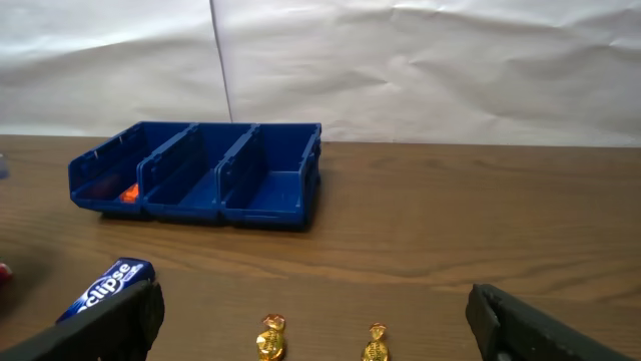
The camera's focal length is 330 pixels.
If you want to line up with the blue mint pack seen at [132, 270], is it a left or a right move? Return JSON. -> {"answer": "left"}
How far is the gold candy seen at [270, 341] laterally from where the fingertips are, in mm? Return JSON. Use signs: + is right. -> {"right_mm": -40}
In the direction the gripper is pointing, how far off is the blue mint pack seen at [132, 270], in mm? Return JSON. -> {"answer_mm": 161}
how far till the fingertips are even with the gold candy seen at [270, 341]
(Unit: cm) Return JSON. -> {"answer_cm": 9.5}
